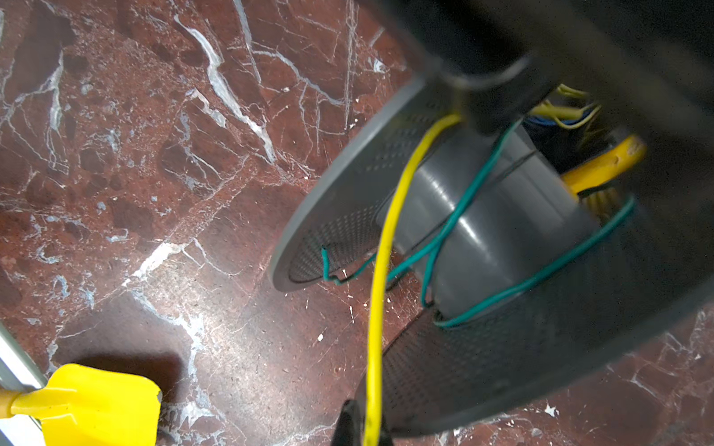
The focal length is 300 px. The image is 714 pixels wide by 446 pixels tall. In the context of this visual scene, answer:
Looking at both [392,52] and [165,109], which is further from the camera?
[392,52]

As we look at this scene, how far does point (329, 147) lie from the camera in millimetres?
255

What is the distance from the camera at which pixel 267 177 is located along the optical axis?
24.8cm

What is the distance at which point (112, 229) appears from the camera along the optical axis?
23.2 centimetres

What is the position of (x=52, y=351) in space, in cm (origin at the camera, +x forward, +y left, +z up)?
(22.3, 23.0, -9.1)

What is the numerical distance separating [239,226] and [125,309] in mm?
104

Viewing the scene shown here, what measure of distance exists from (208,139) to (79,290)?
0.145m

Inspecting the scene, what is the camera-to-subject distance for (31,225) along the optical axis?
0.737 feet

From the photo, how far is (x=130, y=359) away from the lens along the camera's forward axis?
22.9 cm

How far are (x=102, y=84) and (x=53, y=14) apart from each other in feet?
0.185

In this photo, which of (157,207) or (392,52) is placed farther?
(392,52)

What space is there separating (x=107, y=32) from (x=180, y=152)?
98mm

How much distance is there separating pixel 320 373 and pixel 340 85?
227 millimetres

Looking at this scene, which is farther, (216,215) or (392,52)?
(392,52)

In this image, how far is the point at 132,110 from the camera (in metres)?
0.237

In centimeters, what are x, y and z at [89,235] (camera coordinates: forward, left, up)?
(22.9, 20.3, -0.9)

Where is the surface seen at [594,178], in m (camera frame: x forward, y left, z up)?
(0.212, -0.165, 0.029)

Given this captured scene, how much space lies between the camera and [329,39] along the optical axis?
25.9 centimetres

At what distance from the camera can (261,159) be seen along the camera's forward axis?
24.8cm

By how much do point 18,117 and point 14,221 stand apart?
7.2 cm

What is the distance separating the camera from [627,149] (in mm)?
200
